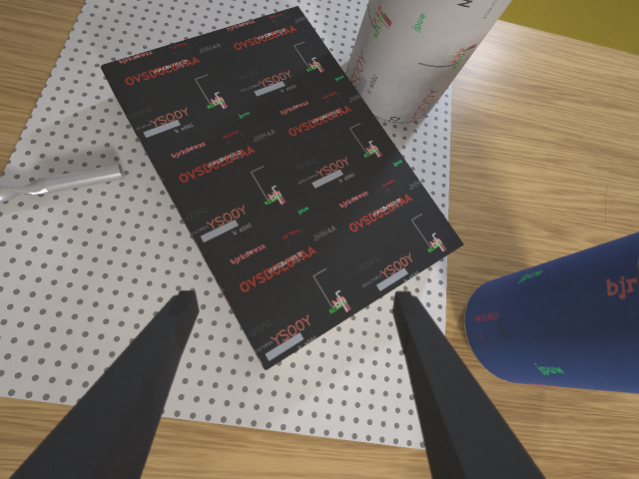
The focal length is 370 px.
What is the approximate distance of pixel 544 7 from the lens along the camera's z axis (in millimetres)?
1372

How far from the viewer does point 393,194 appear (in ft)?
0.751

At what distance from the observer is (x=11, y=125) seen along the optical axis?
227mm

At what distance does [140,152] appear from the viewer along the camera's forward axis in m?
0.236

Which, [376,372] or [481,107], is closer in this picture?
[376,372]

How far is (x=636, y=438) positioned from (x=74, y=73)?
0.436 metres

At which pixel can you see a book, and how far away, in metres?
[280, 177], 0.219 metres

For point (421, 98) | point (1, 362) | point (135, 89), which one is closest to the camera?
point (1, 362)

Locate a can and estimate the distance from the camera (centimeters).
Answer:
[563,320], 16.1 centimeters

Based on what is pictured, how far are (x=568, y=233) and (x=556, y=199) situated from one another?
1.09 inches

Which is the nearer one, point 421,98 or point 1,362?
point 1,362

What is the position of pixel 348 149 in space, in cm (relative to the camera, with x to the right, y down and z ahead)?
(1.9, -5.7, 23.3)

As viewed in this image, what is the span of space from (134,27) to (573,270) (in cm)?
31.1

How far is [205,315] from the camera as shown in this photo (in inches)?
8.38

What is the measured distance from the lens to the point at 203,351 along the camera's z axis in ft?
0.678

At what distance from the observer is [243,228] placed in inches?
8.07

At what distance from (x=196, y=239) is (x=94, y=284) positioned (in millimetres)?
65

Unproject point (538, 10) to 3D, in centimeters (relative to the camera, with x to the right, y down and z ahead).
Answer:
(80.4, -84.1, 136.1)

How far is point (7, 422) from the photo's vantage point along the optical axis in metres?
0.182
